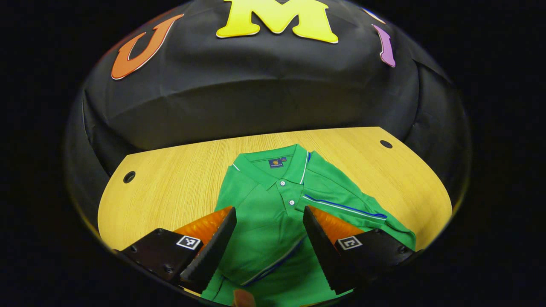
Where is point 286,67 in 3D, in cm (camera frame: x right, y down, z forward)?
(3.4, -23.8, 25.8)

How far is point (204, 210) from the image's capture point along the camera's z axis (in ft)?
0.567

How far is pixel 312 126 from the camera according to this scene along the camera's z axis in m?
0.403

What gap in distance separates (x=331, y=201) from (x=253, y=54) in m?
0.366

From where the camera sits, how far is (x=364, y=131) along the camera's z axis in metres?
0.391

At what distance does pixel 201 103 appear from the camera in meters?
0.285

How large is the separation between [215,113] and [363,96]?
46.0 centimetres

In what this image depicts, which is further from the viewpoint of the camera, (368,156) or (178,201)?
(368,156)

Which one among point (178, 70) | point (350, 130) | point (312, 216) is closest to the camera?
point (312, 216)

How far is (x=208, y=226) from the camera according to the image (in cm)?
9.6

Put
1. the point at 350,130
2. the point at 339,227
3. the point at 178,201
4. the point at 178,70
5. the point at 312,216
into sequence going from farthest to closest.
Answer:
the point at 350,130, the point at 178,70, the point at 178,201, the point at 312,216, the point at 339,227

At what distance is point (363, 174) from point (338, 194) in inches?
3.74

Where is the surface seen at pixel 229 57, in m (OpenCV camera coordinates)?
(-0.098, -0.253, 0.222)

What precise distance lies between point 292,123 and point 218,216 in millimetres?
335

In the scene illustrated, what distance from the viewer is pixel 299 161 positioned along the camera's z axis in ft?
0.844

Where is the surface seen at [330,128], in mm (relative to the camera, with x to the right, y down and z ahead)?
(194, -103, 419)

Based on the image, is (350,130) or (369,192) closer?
(369,192)

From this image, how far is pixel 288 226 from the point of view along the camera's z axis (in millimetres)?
154

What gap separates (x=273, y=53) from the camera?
0.231 m

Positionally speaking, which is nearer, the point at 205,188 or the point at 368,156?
the point at 205,188

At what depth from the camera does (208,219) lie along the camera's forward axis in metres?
0.109

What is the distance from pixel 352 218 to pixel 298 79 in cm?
34.6

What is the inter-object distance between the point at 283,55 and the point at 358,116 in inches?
13.35
